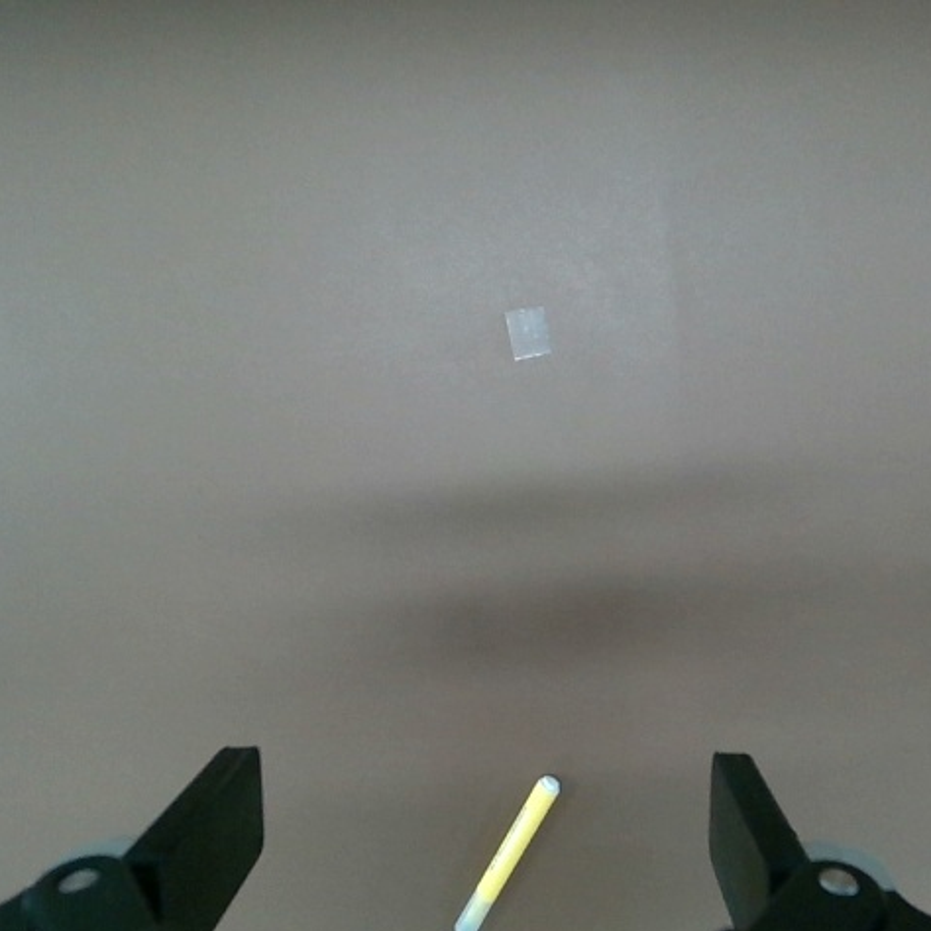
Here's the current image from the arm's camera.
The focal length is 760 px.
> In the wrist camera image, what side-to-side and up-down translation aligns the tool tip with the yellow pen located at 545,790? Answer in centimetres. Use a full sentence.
In the plane normal to the approach direction, the tool must move to align with the yellow pen located at 545,790 by 1.5 cm to the right and 17.6 cm down.
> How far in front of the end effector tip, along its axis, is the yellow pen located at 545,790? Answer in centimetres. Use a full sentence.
Measured along the approach axis, the fingertips are short of the yellow pen located at 545,790 by 33.2 cm.
